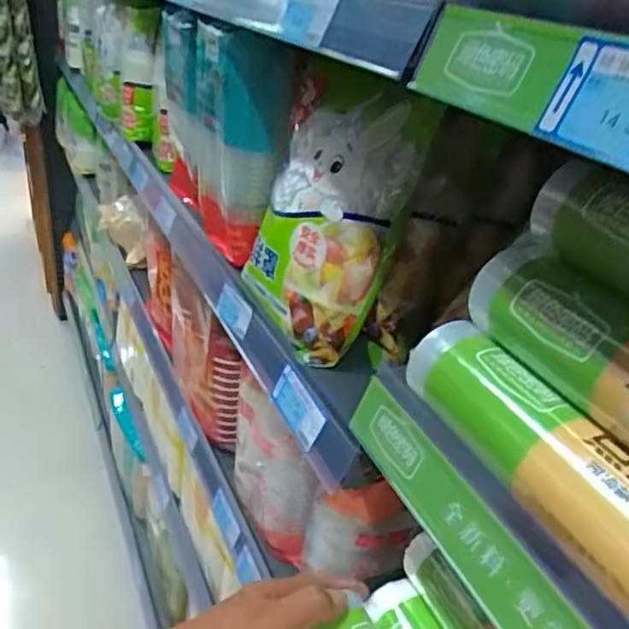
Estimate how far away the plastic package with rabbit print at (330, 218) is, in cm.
55.7
